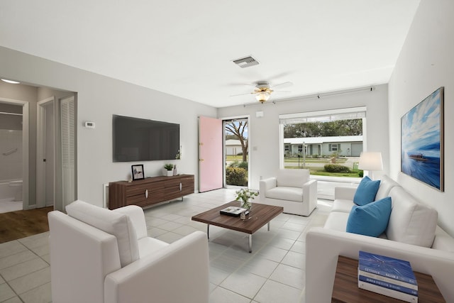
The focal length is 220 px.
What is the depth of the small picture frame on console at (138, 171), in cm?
452.9
